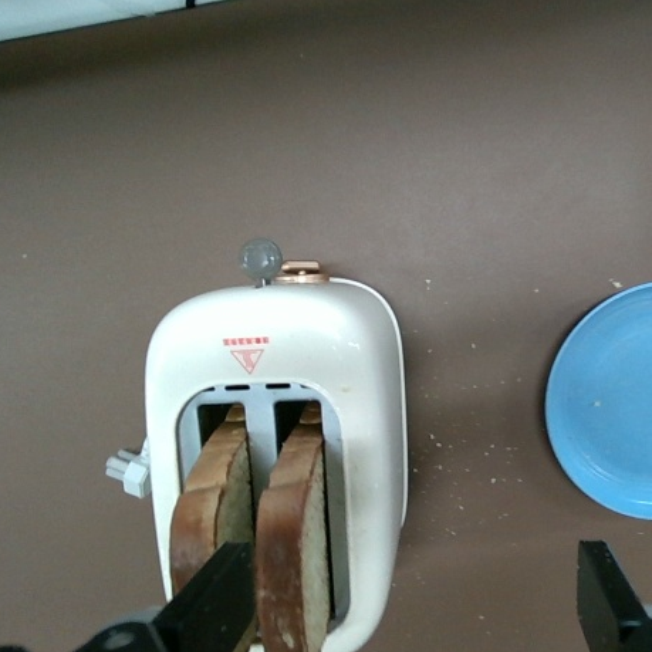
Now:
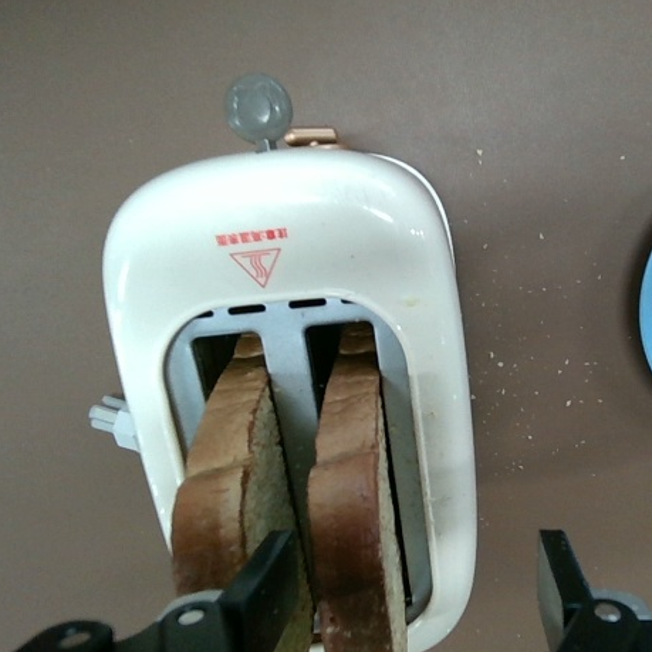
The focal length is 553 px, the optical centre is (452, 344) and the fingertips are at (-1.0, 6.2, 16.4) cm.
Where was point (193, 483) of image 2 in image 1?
[188, 495]
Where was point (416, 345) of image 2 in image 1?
[348, 419]
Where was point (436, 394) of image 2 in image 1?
[360, 453]
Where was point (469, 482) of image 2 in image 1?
[384, 522]
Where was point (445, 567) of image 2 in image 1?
[360, 585]
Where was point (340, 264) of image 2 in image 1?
[301, 362]
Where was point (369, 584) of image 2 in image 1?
[291, 564]
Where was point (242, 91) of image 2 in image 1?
[251, 249]
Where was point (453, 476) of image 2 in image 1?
[370, 515]
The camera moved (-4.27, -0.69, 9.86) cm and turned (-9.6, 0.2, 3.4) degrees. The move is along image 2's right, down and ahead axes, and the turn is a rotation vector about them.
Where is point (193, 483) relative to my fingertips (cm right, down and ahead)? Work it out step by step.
In image 1: (188, 495)
Lens distortion: small
Corrected for the turn = (188, 495) rotated by (9.6, -0.2, -3.4) degrees = (201, 414)
Disparity in y = 414 - 483 = -69 px
Pixels from centre = 414 - 344 = 70 px
Depth = (focal length * move down - pixels from centre * move ahead) / disparity = (553 * (-0.69) - 70 * 9.86) / (-69) = (-381.57 - 690.2) / (-69) = -1071.77 / (-69) = 15.5 cm
Right of the camera = (x - centre x) * depth / focal length = (193 - 452) * 15.5 / 553 = -7.3 cm
Down from the camera = (y - centre y) * depth / focal length = (483 - 344) * 15.5 / 553 = 3.9 cm
From the fingertips = (right, down, depth) - fingertips = (-7.3, 3.9, 15.5) - (-1.0, 6.2, 16.4) = (-6.3, -2.3, -0.9) cm
Would the fingertips close on that exact spot? no
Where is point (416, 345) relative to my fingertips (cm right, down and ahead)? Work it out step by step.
In image 1: (348, 419)
Lens distortion: small
Corrected for the turn = (348, 419) rotated by (9.6, -0.2, -3.4) degrees = (349, 332)
Disparity in x = 349 - 416 = -67 px
Pixels from centre = 349 - 452 = -103 px
Depth = (focal length * move right - pixels from centre * move ahead) / disparity = (553 * (-4.27) - (-103) * 9.86) / (-67) = (-2361.31 - (-1015.58)) / (-67) = -1345.73 / (-67) = 20.1 cm
Right of the camera = (x - centre x) * depth / focal length = (416 - 452) * 20.1 / 553 = -1.3 cm
Down from the camera = (y - centre y) * depth / focal length = (345 - 344) * 20.1 / 553 = 0.0 cm
From the fingertips = (right, down, depth) - fingertips = (-1.3, 0.0, 20.1) - (-1.0, 6.2, 16.4) = (-0.3, -6.2, 3.7) cm
Would the fingertips close on that exact spot? no
